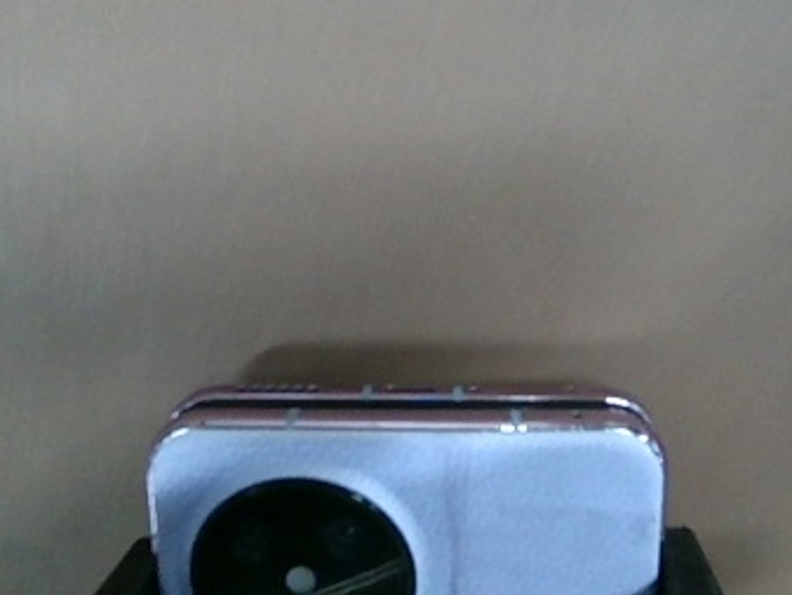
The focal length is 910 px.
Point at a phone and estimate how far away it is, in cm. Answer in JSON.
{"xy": [410, 575], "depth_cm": 12.6}
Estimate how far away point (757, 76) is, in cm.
13.9
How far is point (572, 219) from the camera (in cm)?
14.3
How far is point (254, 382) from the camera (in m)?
0.15
